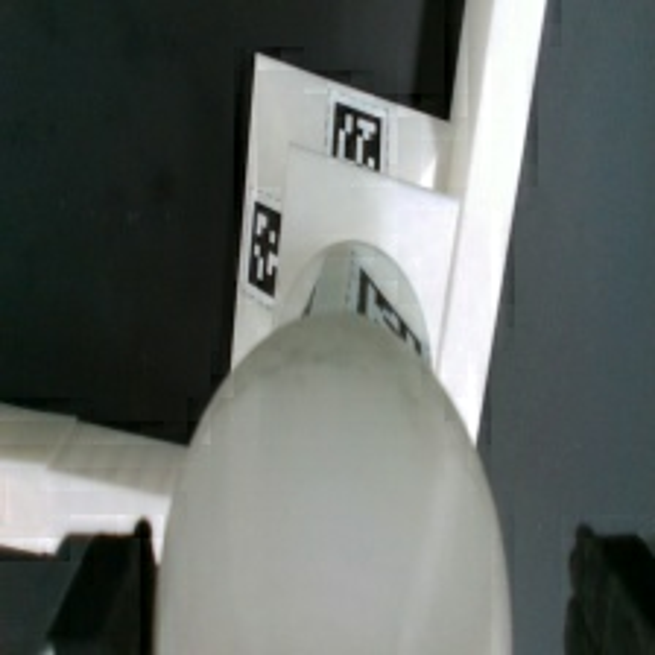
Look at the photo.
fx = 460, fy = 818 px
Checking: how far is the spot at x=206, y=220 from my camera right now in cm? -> About 20.1 cm from the camera.
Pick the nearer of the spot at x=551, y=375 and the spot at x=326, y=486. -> the spot at x=326, y=486
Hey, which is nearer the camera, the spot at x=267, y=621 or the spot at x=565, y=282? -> It's the spot at x=267, y=621.
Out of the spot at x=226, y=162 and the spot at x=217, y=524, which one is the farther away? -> That would be the spot at x=226, y=162.
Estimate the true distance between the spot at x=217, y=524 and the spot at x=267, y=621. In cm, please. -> Approximately 1.0 cm.
